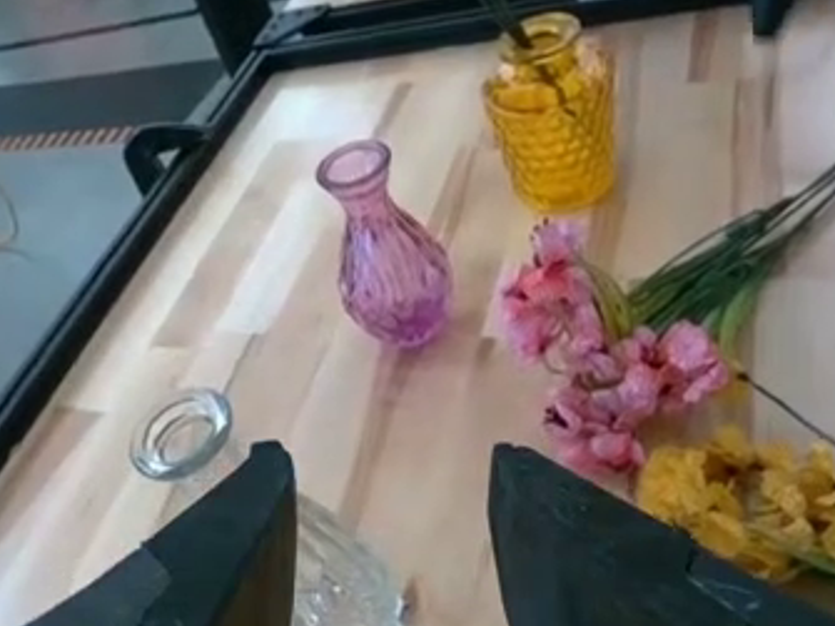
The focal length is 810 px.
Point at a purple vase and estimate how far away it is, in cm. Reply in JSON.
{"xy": [387, 255], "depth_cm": 40.9}
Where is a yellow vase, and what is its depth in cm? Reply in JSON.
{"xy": [559, 105], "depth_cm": 43.9}
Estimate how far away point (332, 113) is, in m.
0.656
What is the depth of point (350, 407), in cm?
42.9
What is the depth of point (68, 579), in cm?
41.3
